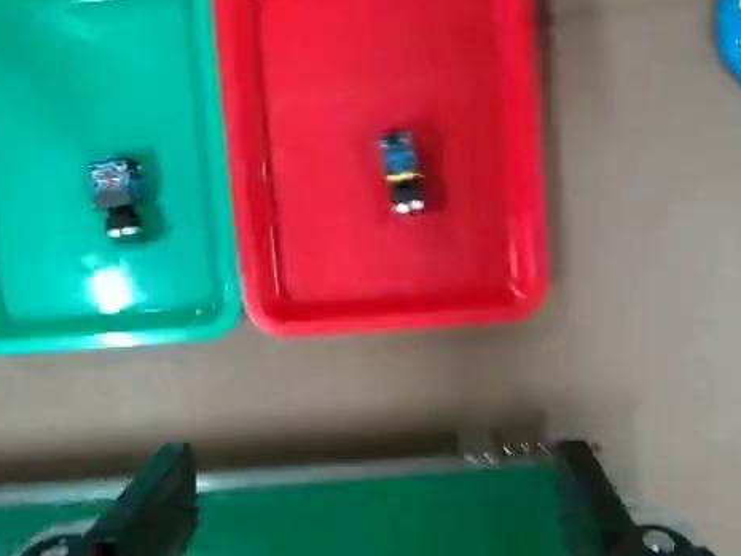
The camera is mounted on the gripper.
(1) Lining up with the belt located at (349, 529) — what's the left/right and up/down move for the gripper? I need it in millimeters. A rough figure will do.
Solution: left: 46, then down: 234
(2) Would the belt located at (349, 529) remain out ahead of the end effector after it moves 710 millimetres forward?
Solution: No.
